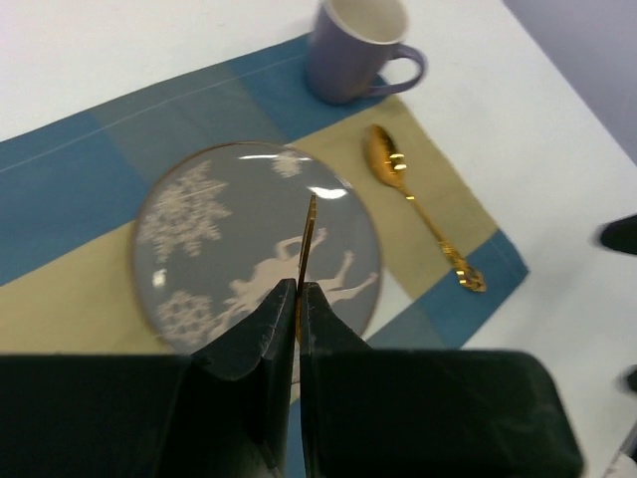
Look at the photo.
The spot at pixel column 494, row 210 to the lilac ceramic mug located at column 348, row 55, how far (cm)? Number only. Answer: 23.9
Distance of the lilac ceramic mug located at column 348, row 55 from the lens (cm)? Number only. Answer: 34.9
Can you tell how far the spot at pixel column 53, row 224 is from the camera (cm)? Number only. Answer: 29.9
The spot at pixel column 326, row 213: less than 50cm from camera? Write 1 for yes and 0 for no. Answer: 1
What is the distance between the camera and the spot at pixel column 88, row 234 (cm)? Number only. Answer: 30.4
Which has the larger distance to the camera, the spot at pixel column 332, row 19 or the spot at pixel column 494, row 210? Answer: spot at pixel column 494, row 210
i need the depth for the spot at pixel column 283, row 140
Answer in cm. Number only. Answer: 38.7
